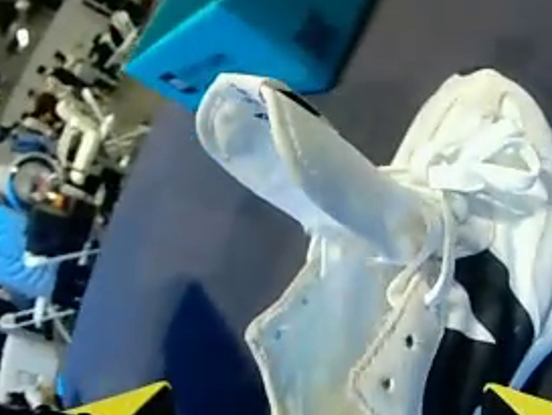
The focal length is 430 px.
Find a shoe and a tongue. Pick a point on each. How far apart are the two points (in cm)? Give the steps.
Shoe: pixel (437, 286), depth: about 14.3 cm
Tongue: pixel (257, 128), depth: about 14.4 cm
Difference across the image: about 8.3 cm
Depth difference = 14.4 - 14.3 = 0.1 cm
Straight-line distance = sqrt(difference across the image^2 + depth difference^2) = sqrt(8.3^2 + 0.1^2) = 8.3 cm
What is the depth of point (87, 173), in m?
2.675
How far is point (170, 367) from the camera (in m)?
0.442
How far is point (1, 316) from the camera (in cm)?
312.5
